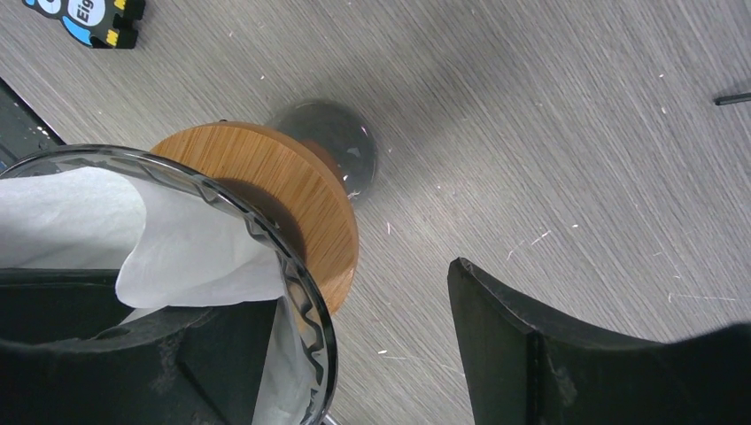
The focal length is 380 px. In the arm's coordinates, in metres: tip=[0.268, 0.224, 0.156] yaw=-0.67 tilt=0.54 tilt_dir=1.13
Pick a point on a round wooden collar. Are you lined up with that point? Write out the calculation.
Round wooden collar: at (238, 152)
Where the gripper would land: (363, 263)
Error right in the picture ~ -0.047 m
Error up in the picture ~ 0.042 m
Picture right, in the arm's axes = (cos(yaw), sin(yaw)) = (cos(-0.67), sin(-0.67)) = (0.784, -0.621)
Picture up, in the arm's axes = (-sin(yaw), cos(yaw)) = (0.621, 0.784)
Move = error right * picture right + error up * picture up = -0.047 * (0.784, -0.621) + 0.042 * (0.621, 0.784) = (-0.011, 0.062) m
Target = tip + move = (0.268, 0.224) + (-0.011, 0.062) = (0.257, 0.286) m
Distance to move = sqrt((-0.011)**2 + 0.062**2) = 0.063 m
Lined up (within 0.02 m)? 0.063 >= 0.02, so no
